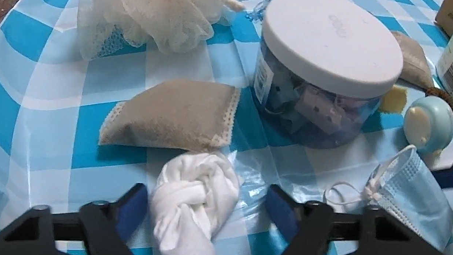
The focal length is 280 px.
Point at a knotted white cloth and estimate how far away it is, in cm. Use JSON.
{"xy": [193, 198], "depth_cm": 13.3}
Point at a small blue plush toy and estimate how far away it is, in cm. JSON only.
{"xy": [430, 120], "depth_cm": 15.6}
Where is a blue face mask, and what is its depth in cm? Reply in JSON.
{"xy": [402, 186], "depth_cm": 13.2}
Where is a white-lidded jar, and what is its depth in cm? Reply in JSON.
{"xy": [328, 60], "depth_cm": 13.6}
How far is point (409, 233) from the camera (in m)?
0.065
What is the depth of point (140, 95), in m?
0.187
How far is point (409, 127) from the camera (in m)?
0.177
